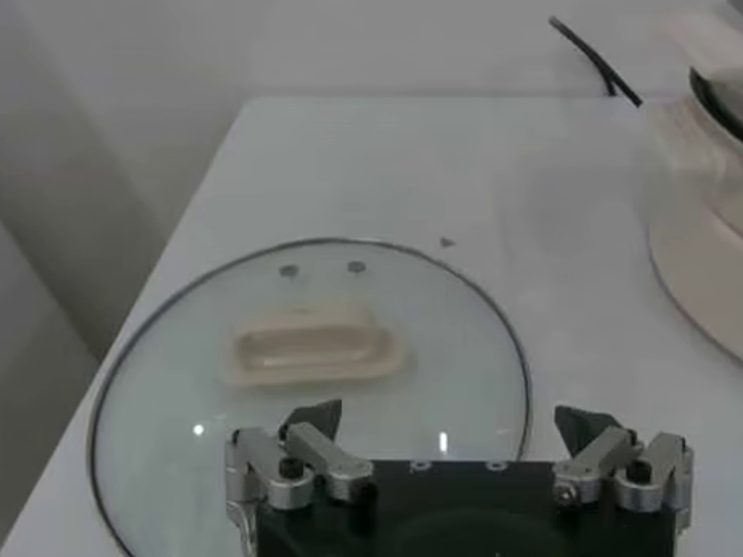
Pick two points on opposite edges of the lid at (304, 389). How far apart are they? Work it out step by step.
Physical span ≈ 28.5 cm
Edges: (92, 483), (495, 306)
Apparent span = √((495 - 92)² + (483 - 306)²) = 440 px
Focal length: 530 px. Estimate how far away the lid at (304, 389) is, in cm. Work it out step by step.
Depth = focal length · physical span / apparent span = 530 · 28.5 / 440 = 34.3 cm
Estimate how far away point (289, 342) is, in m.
0.33
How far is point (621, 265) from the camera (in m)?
0.44
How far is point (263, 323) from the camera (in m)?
0.32
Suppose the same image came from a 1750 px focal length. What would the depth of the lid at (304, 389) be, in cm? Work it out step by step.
Depth = focal length · physical span / apparent span = 1750 · 28.5 / 440 = 113.4 cm
